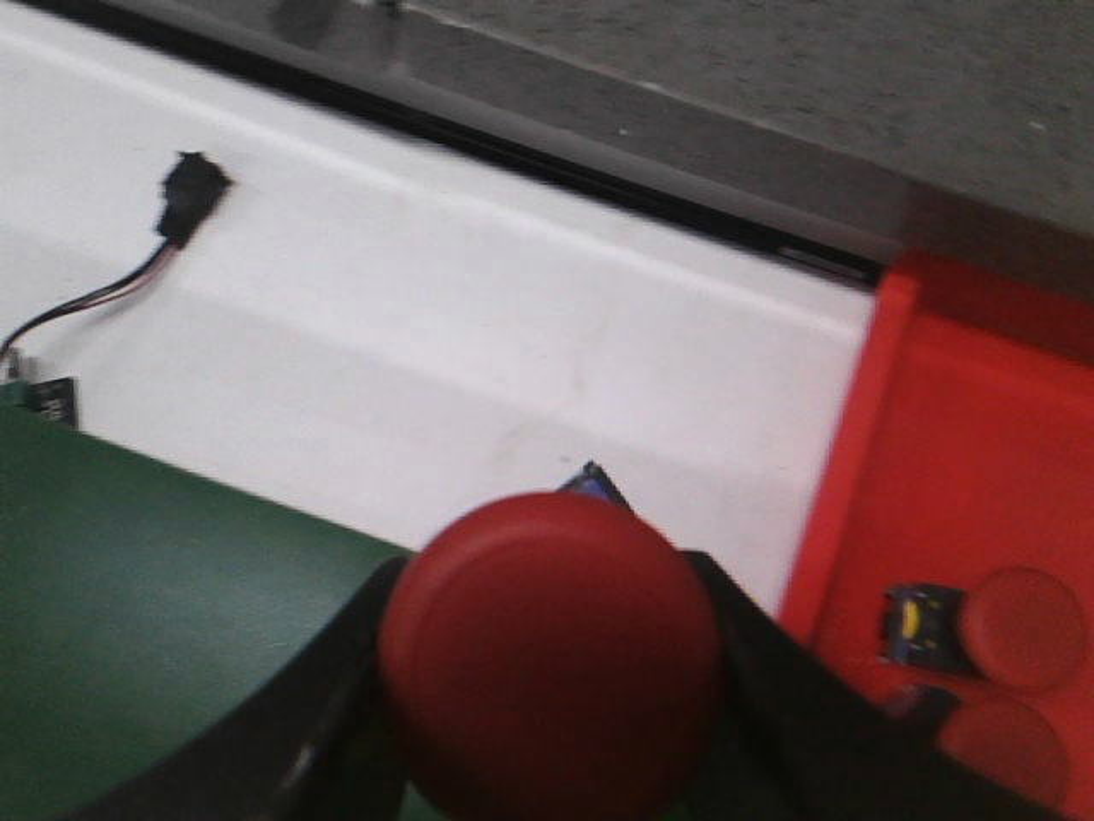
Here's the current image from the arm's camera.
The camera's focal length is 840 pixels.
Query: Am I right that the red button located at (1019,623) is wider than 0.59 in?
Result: Yes
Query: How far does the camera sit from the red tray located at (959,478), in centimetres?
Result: About 34.4 cm
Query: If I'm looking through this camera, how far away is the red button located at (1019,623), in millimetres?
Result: About 259 mm
